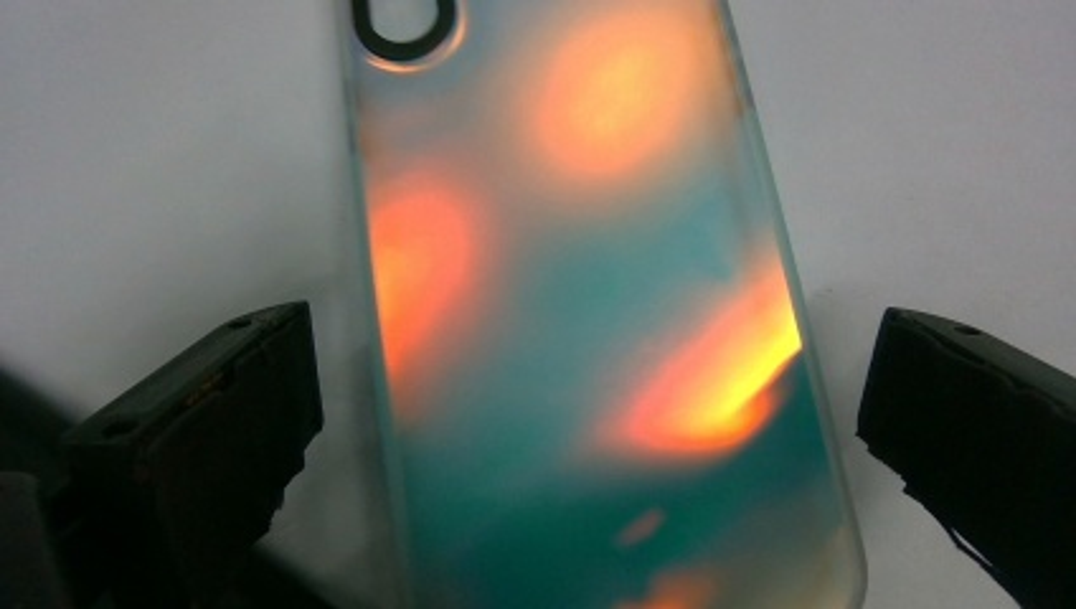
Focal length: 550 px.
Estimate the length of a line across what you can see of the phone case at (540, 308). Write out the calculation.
Physical size ~ 7.7 cm
Endpoints: (375, 324), (795, 285)
Size in pixels = sqrt((795 - 375)**2 + (324 - 285)**2) = 422 px
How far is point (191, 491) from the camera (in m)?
0.061
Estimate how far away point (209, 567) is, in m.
0.064
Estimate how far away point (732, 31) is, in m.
0.110
